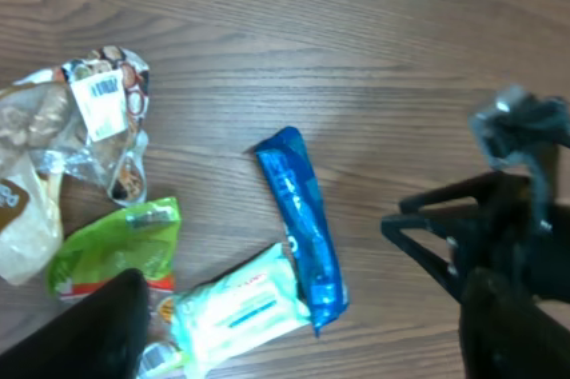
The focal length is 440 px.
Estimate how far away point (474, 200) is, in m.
0.297
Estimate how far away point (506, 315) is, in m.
0.073
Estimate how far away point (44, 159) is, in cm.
33.2
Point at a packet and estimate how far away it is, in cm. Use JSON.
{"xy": [244, 310], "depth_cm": 40.4}
